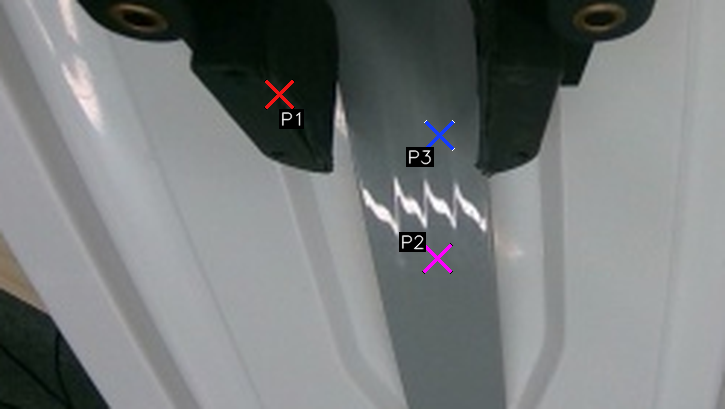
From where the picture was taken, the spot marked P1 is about 79 millimeters away.
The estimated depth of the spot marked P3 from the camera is 113 millimeters.
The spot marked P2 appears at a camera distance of 141 millimeters.
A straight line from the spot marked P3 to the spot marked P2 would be 37 millimeters long.
